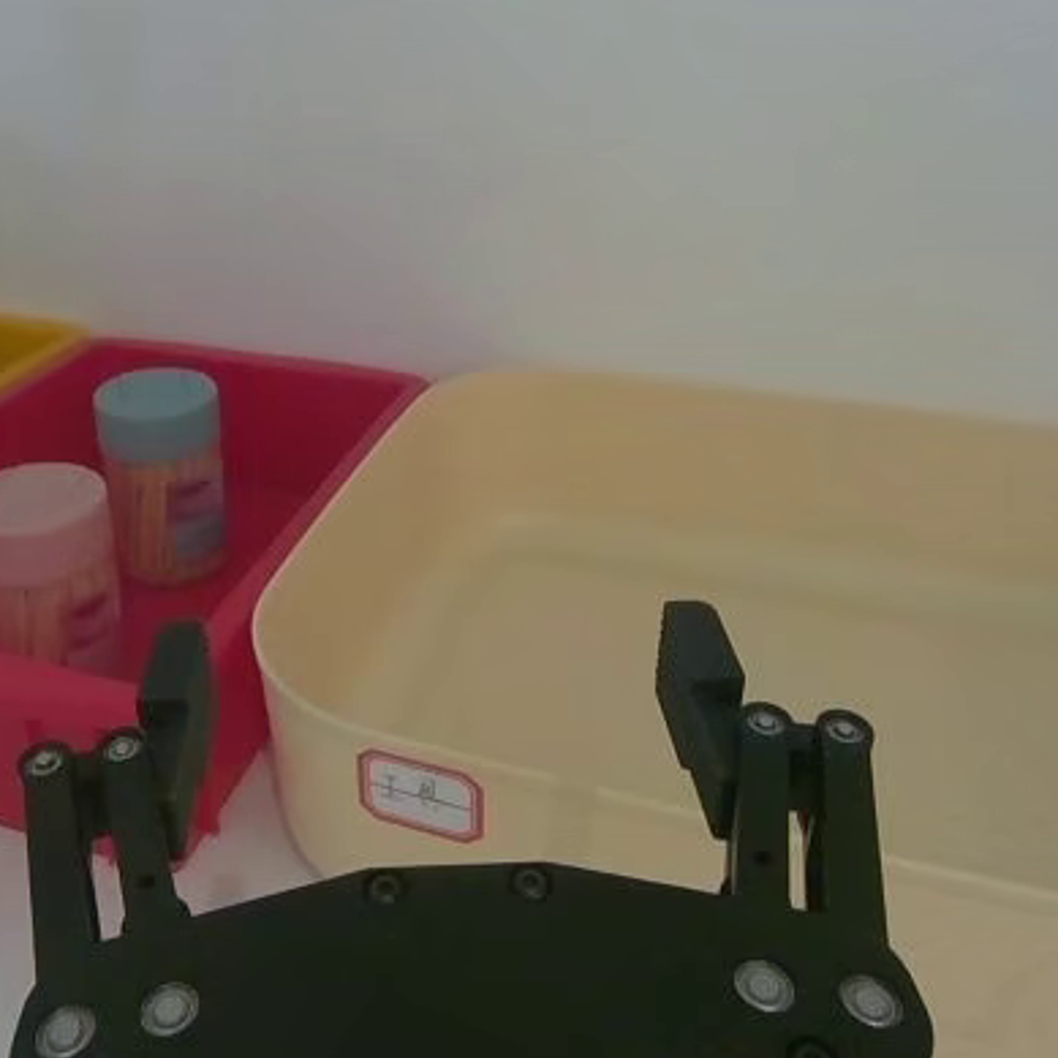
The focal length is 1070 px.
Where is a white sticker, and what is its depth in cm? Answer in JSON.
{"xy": [414, 795], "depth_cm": 25.5}
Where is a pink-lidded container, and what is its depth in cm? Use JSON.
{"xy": [33, 523], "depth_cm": 34.0}
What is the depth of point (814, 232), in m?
0.422
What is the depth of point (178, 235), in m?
0.511
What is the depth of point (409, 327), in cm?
49.2
